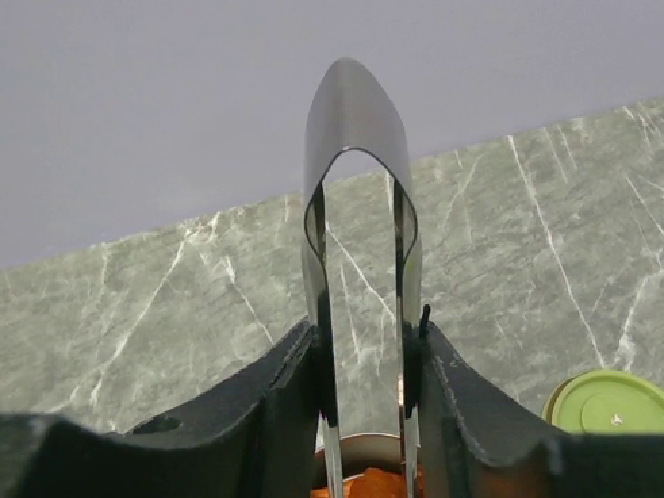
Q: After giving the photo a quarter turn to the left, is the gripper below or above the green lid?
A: below
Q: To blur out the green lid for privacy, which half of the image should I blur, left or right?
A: right
